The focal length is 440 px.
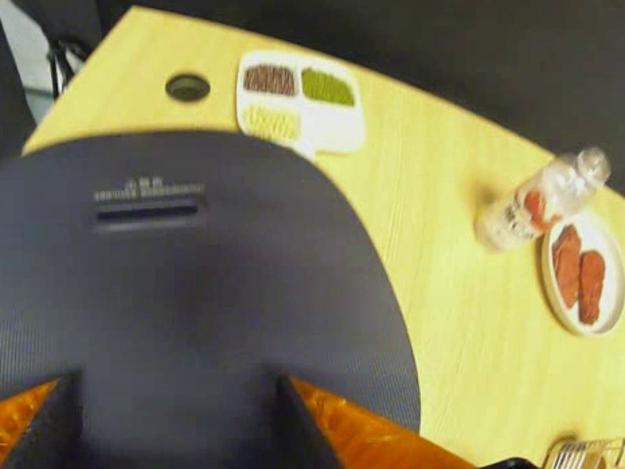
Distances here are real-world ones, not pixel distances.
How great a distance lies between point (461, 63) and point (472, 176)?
178mm

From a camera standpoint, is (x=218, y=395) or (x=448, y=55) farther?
(x=448, y=55)

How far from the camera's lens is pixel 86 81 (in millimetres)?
452

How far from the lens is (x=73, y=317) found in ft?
0.520

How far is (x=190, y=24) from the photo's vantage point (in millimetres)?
539

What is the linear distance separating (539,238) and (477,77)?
0.863 ft

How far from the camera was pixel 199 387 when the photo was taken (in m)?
0.160

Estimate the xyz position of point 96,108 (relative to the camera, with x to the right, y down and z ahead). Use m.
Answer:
(-0.248, -0.173, 0.440)

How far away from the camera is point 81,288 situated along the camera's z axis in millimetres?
167

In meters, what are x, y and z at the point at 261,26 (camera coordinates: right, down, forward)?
(-0.057, -0.356, 0.581)

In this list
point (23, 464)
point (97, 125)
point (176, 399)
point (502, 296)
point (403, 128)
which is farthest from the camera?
point (403, 128)

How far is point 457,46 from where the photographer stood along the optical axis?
1.696 ft

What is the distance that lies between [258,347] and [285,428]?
0.043 m

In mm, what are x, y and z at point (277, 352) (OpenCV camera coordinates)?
(-13, 57, 179)

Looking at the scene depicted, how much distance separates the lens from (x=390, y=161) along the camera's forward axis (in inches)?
20.45

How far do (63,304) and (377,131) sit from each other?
1.508ft

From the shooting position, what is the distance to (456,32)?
1.625 ft

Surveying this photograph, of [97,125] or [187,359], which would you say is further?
[97,125]

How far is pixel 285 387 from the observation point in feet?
0.507

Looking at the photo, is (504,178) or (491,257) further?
(504,178)

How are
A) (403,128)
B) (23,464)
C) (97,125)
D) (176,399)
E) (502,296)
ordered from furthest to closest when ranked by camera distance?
(403,128)
(502,296)
(97,125)
(176,399)
(23,464)

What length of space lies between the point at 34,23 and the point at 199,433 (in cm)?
101.0

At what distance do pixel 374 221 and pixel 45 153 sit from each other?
35.2cm
